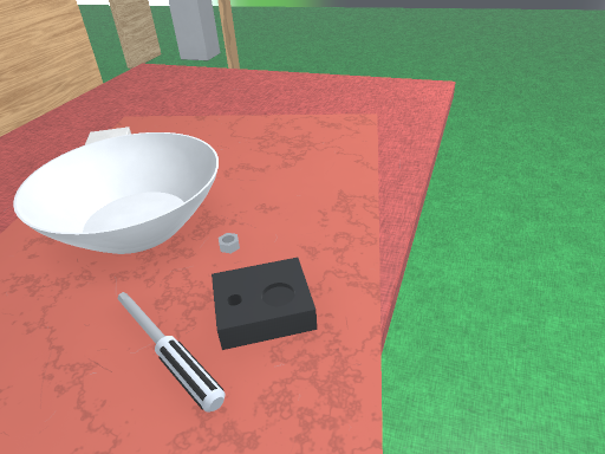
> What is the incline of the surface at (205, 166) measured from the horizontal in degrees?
55°.
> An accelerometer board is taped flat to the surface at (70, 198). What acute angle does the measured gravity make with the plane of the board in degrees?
41°.
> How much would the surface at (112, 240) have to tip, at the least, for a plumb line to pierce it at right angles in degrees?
56°.
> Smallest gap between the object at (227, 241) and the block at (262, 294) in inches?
2 in.
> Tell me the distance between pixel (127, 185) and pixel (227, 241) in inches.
6 in.
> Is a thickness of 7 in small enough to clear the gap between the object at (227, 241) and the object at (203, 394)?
No.
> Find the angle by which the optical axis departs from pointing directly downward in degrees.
54°.
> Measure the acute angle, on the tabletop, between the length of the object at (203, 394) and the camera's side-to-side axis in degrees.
47°.
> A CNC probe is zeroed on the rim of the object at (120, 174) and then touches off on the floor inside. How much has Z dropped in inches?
2 in.
